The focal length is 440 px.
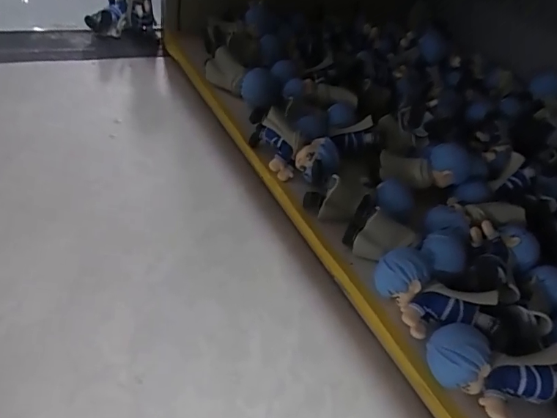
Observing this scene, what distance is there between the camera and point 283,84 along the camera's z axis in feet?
1.08

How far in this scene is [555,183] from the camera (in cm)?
29.8

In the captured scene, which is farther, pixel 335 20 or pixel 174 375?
pixel 335 20

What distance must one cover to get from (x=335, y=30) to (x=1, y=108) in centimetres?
29.8

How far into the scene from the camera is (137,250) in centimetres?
23.7

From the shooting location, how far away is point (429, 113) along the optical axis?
0.30 metres

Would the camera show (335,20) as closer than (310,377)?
No

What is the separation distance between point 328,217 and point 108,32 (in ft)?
0.96

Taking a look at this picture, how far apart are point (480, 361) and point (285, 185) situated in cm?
14.6

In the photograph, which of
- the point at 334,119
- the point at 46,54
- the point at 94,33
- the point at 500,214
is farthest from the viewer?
the point at 94,33

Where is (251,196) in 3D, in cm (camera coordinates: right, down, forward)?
(-1.7, -0.8, 28.2)

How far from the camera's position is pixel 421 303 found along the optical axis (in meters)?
0.21

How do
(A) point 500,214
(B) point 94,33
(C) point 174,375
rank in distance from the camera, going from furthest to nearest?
(B) point 94,33, (A) point 500,214, (C) point 174,375

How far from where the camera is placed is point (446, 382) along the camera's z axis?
185 millimetres

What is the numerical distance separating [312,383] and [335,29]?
1.136 feet

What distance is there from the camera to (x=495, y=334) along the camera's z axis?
0.638 feet

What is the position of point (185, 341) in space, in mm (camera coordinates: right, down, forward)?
(-43, 61, 202)

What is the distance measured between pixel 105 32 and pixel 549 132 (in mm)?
385

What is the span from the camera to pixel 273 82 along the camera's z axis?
326 mm

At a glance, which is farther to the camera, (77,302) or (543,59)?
(543,59)

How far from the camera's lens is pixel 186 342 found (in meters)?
0.20

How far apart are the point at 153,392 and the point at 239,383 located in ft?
0.12

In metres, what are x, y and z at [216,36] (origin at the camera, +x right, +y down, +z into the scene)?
(-0.054, -0.152, 0.386)
